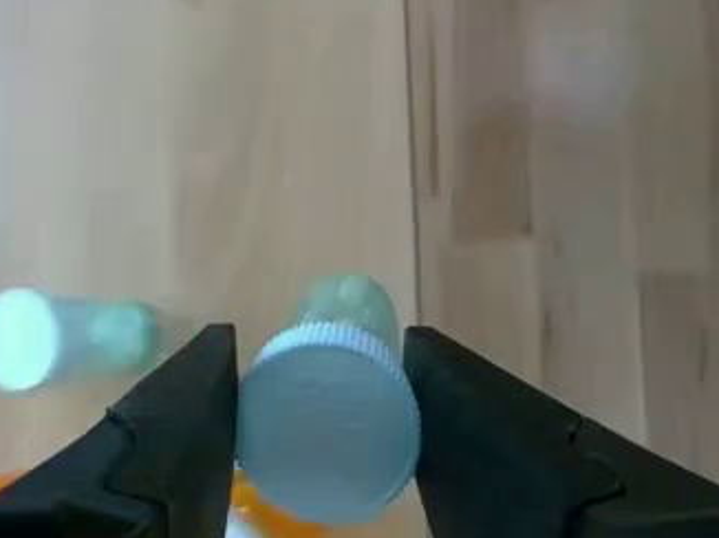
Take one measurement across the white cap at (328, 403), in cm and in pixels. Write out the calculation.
Real size ≈ 2.6 cm
Opposite edges: (328, 323), (328, 521)
Size in pixels = 521 - 323 = 198 px
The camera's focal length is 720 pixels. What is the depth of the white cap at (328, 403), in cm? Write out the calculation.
Distance = focal length · real size / size in pixels = 720 · 2.6 / 198 = 9.5 cm
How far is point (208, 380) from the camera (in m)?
0.083
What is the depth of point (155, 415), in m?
0.073
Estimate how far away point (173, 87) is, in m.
0.244
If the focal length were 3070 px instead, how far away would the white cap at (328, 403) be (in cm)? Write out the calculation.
Distance = focal length · real size / size in pixels = 3070 · 2.6 / 198 = 40.3 cm
